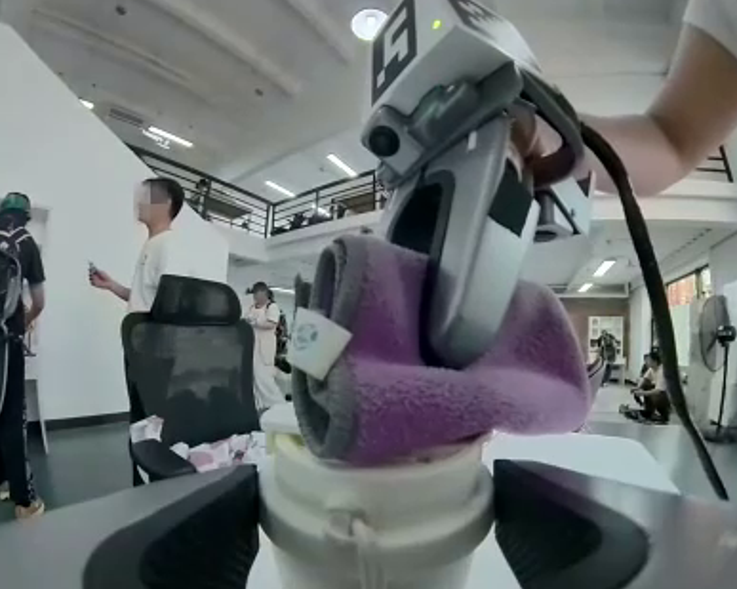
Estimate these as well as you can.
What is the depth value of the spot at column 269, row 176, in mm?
7511
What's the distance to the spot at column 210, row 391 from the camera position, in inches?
35.7
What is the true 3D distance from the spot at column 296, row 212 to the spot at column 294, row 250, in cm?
126.3
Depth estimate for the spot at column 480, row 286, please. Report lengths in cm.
9.7
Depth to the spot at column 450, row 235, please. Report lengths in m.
0.104
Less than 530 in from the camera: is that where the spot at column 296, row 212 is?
Yes
